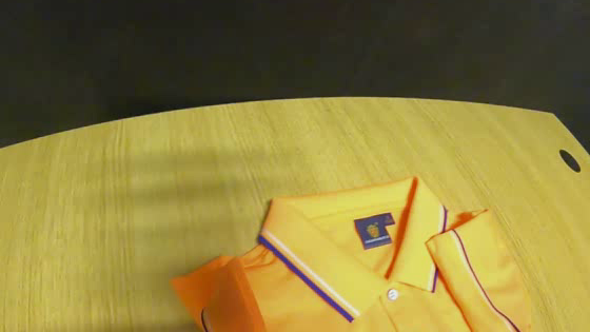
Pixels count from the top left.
Give me the direct distance from point 542,267 to the wooden table at 74,273. In mm, please. Leave out the unit. -> 472
If I'm looking through this camera, how far away is point 513,288 in mm? Leave out the unit. -> 258
which is deeper the wooden table at 74,273 or point 542,267 -> point 542,267
